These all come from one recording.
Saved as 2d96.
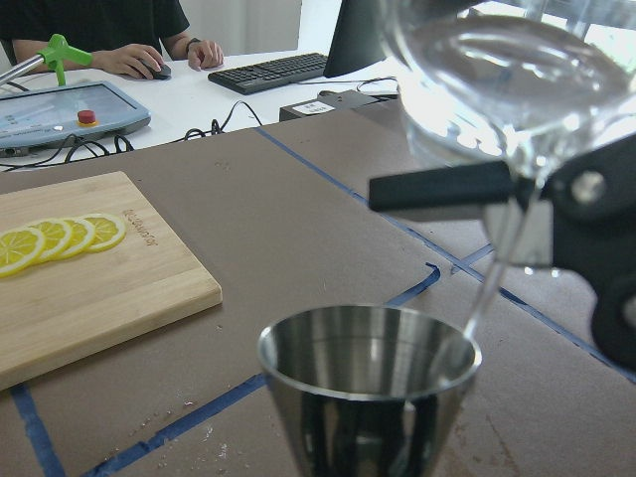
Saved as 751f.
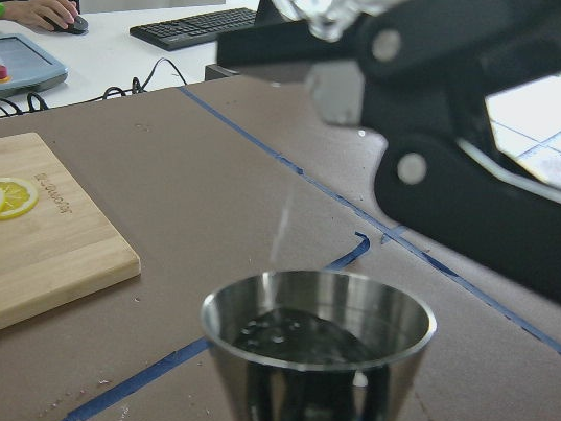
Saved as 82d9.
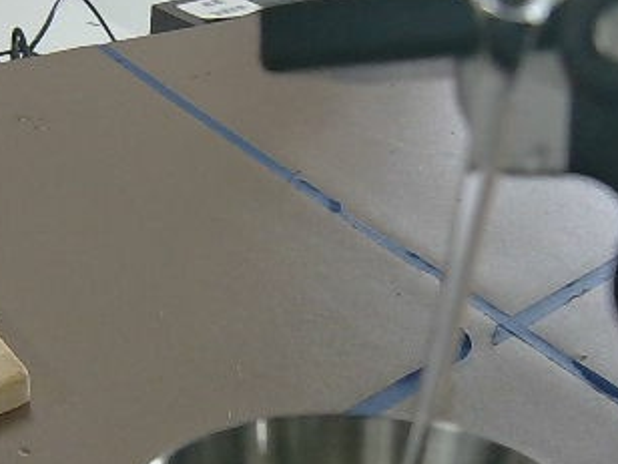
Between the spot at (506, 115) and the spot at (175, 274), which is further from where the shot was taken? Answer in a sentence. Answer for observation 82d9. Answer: From the camera's viewpoint, the farther of the spot at (175, 274) and the spot at (506, 115) is the spot at (175, 274).
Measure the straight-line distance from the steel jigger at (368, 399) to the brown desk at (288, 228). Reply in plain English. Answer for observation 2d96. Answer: Straight-line distance, the steel jigger at (368, 399) to the brown desk at (288, 228): 37 cm.
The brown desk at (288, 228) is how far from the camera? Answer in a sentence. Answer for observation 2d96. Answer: The photo places the brown desk at (288, 228) at a depth of 51 cm.
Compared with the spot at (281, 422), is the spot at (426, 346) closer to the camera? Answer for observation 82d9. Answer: nope
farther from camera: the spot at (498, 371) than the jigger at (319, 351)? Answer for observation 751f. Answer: yep
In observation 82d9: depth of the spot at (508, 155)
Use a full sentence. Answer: The distance from the camera to the spot at (508, 155) comes out to 15 cm.
